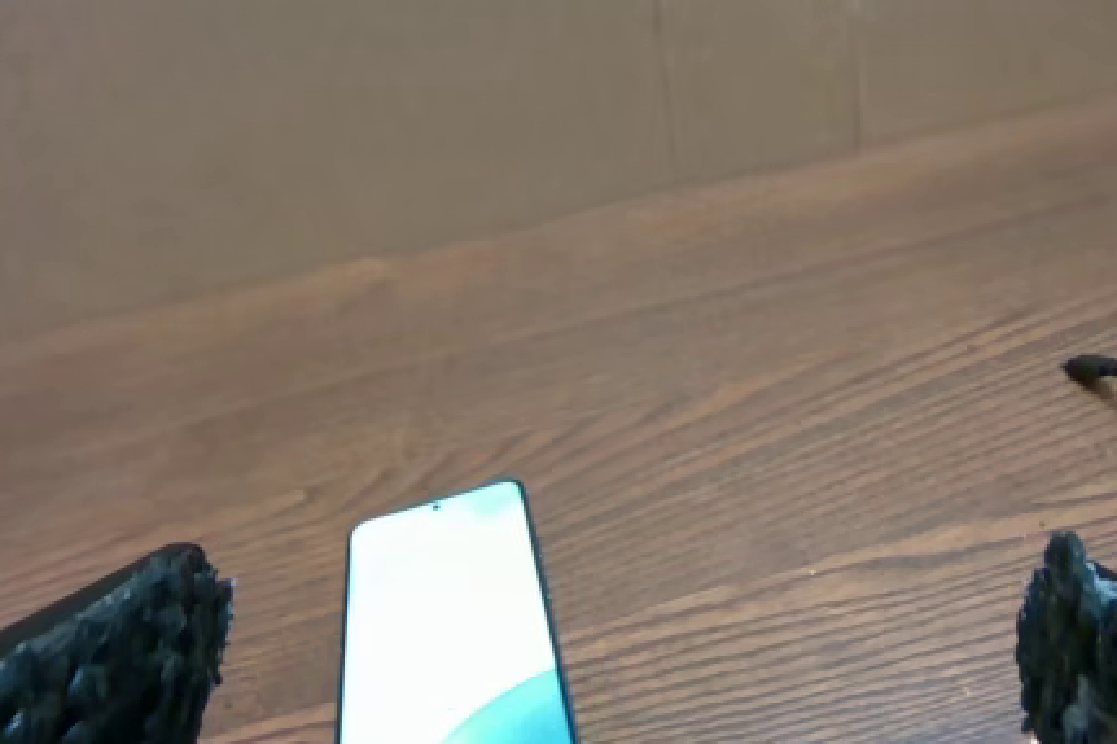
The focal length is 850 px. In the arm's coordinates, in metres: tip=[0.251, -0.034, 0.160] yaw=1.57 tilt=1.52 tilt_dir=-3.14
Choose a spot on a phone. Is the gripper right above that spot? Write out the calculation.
Phone: at (454, 677)
Going straight down, the gripper lands: below the image
Gap right in the image ~ -0.082 m
Gap up in the image ~ 0.117 m
Image right, in the arm's axes = (cos(yaw), sin(yaw)) = (cos(1.57), sin(1.57)) = (0.001, 1.000)
Image up, in the arm's axes = (-sin(yaw), cos(yaw)) = (-1.000, 0.001)
Move = gap right * image right + gap up * image up = -0.082 * (0.001, 1.000) + 0.117 * (-1.000, 0.001) = (-0.117, -0.082) m
Target = tip + move = (0.251, -0.034) + (-0.117, -0.082) = (0.134, -0.116) m
Distance to move = sqrt((-0.117)**2 + (-0.082)**2) = 0.143 m
Lined up (within 0.02 m)? 0.143 >= 0.02, so no
